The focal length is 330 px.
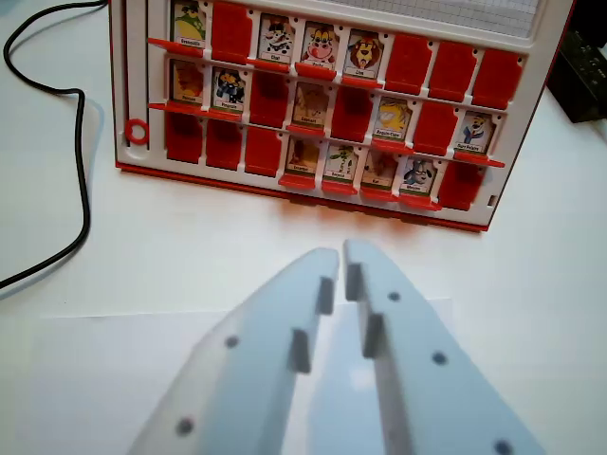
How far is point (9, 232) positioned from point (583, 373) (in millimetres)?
430

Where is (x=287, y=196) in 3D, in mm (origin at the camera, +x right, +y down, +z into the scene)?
(-16, -18, 276)

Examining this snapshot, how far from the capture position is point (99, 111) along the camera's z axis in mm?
295

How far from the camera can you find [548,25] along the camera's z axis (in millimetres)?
212

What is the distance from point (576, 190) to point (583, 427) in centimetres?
19.9

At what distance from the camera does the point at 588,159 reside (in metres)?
0.32

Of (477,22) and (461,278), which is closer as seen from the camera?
(477,22)

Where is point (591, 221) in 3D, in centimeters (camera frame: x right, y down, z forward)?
(25.1, 0.3, 29.0)

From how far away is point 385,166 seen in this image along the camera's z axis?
0.26 metres

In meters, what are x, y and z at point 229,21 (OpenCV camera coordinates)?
(-0.052, -0.134, 0.224)

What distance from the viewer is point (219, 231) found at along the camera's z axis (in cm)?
25.8

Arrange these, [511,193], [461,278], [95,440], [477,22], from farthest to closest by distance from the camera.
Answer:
[511,193] → [461,278] → [477,22] → [95,440]

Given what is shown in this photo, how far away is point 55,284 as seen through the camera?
0.23m

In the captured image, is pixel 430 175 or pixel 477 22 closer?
pixel 477 22

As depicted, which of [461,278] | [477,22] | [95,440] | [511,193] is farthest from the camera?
[511,193]

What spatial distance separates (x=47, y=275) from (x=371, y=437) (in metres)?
0.24

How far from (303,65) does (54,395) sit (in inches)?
10.49

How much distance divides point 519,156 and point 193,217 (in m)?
0.30

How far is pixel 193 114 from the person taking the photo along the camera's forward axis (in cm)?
24.6

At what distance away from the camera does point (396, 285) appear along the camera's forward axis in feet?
0.28

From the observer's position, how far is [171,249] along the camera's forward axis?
0.25 meters

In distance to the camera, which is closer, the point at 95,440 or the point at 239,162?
the point at 95,440

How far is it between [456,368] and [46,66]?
0.41m
